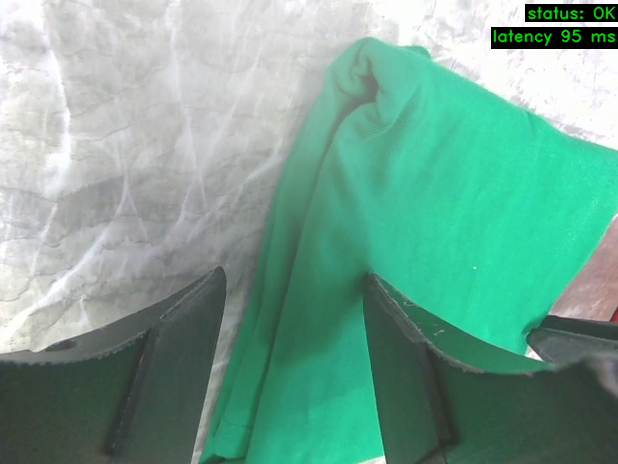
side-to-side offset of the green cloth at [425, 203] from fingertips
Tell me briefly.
About 5.4 cm right.

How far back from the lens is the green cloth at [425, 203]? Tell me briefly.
Looks like 15.5 cm.

